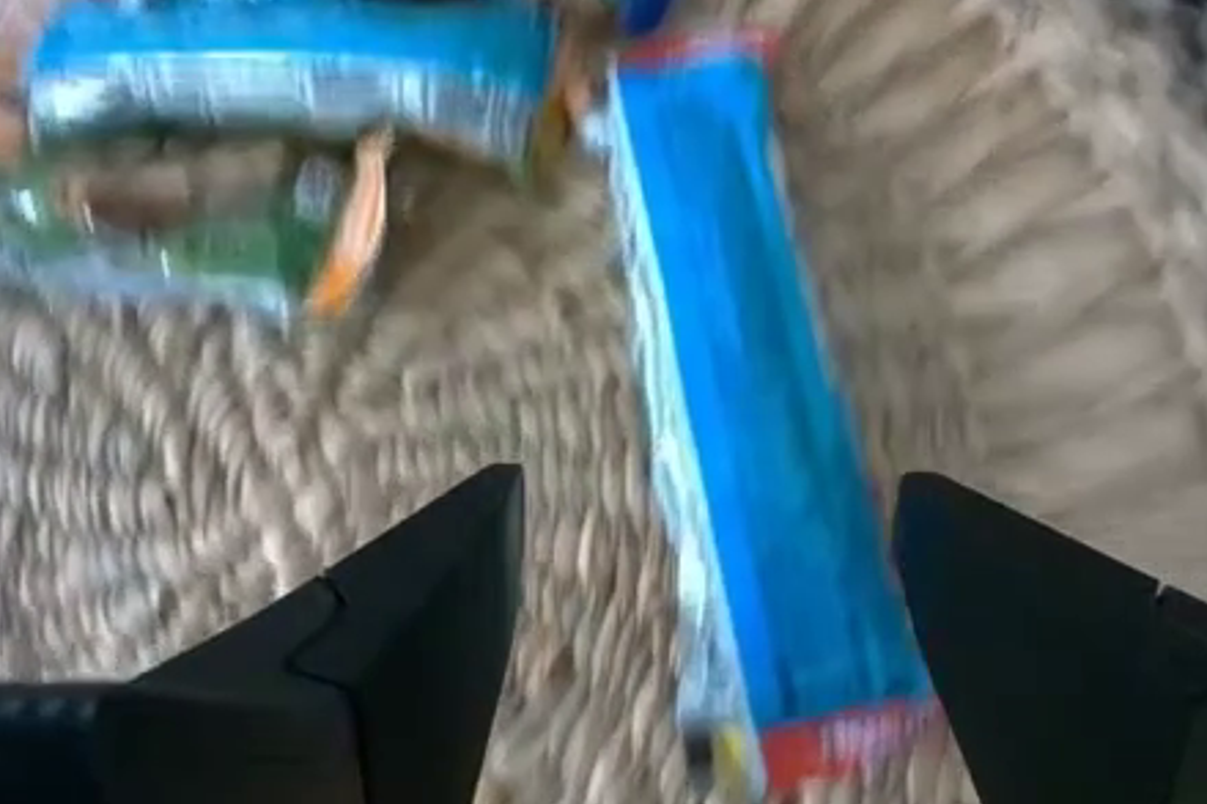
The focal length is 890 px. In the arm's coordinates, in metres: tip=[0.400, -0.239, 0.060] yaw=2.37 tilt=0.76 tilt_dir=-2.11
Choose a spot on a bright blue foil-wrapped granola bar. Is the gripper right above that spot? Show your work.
Bright blue foil-wrapped granola bar: pixel (758, 421)
Going straight down, the gripper lands at: (751, 550)
Error right in the image ≈ 0.002 m
Error up in the image ≈ 0.020 m
Image right, in the arm's axes = (cos(yaw), sin(yaw)) = (cos(2.37), sin(2.37)) = (-0.717, 0.697)
Image up, in the arm's axes = (-sin(yaw), cos(yaw)) = (-0.697, -0.717)
Move = error right × image right + error up × image up = 0.002 × (-0.717, 0.697) + 0.020 × (-0.697, -0.717) = (-0.015, -0.013) m
Target = tip + move = (0.400, -0.239) + (-0.015, -0.013) = (0.385, -0.252) m
Length of the move = √((-0.015)² + (-0.013)²) = 0.01985 m
Lined up (within 0.02 m)? 0.01985 < 0.02, so yes
